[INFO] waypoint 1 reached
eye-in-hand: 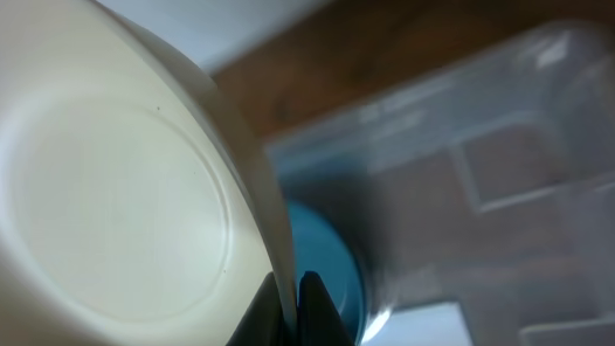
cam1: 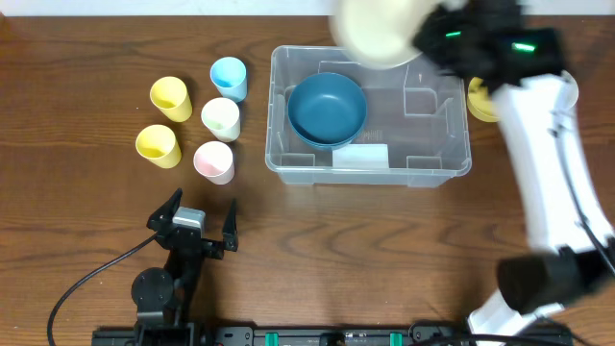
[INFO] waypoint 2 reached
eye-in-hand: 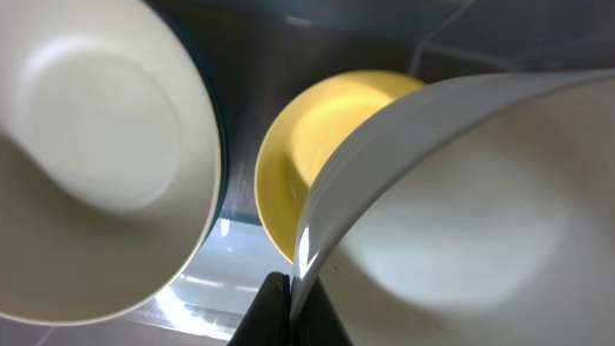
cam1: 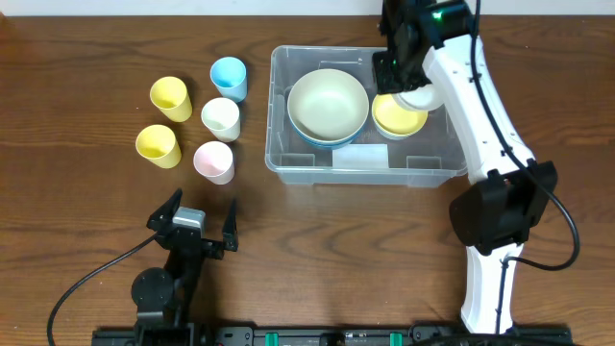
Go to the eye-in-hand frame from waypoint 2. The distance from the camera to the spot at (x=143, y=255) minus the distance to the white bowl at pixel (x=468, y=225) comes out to 80 mm.
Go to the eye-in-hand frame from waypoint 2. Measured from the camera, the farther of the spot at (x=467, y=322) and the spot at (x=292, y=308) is the spot at (x=467, y=322).
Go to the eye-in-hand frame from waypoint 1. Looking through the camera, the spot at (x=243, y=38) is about 439 mm away.
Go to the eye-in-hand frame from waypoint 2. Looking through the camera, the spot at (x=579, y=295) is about 141 mm away.
